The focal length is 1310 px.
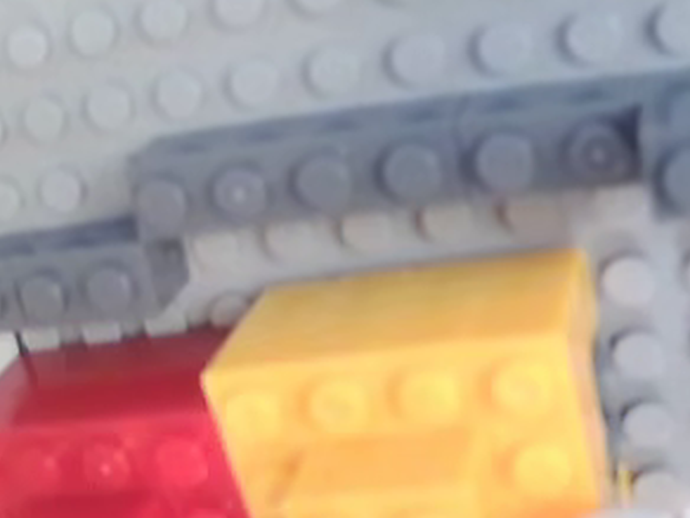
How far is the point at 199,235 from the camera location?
0.128m

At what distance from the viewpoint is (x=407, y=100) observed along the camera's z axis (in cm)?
12.0

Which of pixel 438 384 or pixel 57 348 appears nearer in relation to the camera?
pixel 438 384

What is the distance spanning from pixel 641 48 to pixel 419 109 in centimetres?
2.1

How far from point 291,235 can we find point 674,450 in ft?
0.145

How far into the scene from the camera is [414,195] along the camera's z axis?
111 millimetres

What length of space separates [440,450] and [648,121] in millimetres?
31

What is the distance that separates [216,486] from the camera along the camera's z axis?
11.7 centimetres

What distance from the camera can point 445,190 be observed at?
112 mm

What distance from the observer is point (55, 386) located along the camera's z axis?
128 millimetres

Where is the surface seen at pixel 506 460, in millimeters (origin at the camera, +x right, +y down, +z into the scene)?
(13, 16, 104)

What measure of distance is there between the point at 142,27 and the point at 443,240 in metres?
0.036

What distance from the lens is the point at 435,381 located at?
4.18 inches

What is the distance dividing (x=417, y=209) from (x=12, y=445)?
0.046 m

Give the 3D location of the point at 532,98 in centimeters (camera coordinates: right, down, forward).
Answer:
(1.6, -1.4, 11.3)

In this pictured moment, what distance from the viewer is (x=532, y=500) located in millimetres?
105

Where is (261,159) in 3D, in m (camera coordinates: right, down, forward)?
(-0.008, -0.009, 0.115)

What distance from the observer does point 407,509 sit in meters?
0.102

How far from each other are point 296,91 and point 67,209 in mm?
28

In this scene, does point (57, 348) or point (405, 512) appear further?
point (57, 348)
